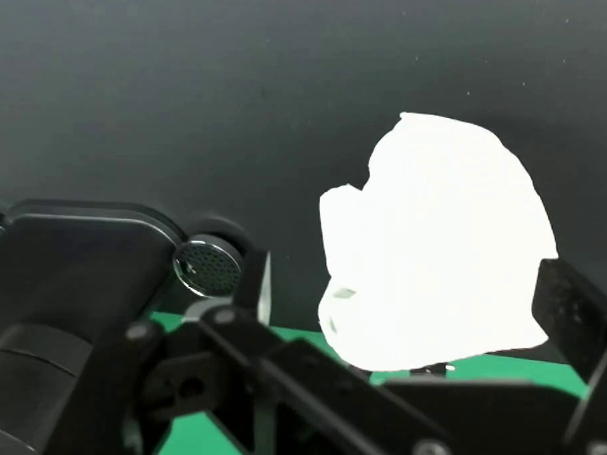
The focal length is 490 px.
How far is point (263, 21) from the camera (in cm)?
44.9
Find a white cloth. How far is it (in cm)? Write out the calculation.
Pixel: (438, 236)
Endpoints: (437, 362), (438, 116)
Size in pixels = sqrt((438 - 437)**2 + (362 - 116)**2) = 246 px
Actual size ~ 18.1 cm
Distance = focal length * actual size / size in pixels = 490 * 18.1 / 246 = 36.1 cm
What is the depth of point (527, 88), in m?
0.431
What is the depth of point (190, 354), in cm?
11.2
